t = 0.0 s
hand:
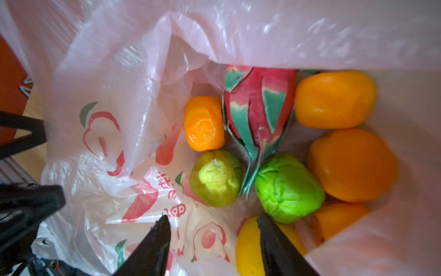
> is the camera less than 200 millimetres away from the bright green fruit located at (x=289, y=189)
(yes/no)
yes
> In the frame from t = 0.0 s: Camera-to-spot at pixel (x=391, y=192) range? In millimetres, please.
145 millimetres
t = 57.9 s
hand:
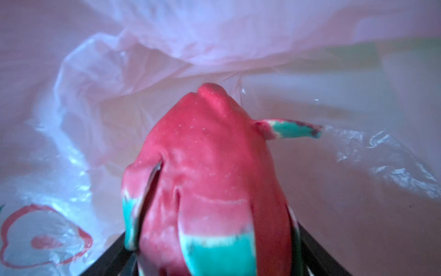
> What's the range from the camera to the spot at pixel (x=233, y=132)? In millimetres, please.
68 millimetres
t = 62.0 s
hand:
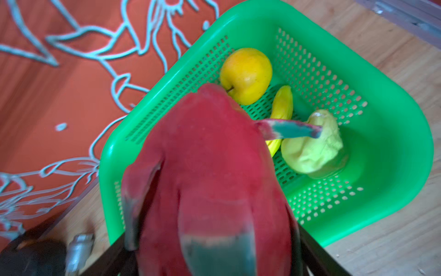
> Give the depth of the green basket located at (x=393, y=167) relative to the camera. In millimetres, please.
125 millimetres
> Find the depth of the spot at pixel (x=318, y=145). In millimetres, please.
164 millimetres
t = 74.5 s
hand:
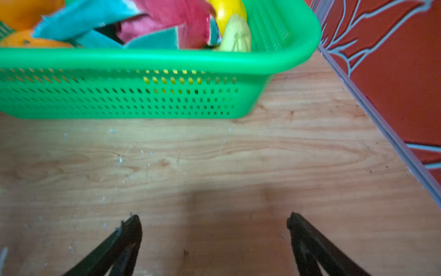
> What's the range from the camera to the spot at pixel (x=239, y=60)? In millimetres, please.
98 millimetres
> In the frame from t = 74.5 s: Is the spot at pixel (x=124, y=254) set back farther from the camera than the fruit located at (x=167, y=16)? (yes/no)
no
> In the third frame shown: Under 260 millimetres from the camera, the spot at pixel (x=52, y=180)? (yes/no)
no
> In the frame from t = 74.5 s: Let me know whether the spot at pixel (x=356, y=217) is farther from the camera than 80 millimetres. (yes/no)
yes
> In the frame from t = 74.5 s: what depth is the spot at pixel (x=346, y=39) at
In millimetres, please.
328 millimetres
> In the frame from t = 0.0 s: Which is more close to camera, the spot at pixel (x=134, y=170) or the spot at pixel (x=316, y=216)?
the spot at pixel (x=134, y=170)
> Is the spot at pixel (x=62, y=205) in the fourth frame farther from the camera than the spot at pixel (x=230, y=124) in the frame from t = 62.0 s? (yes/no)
yes
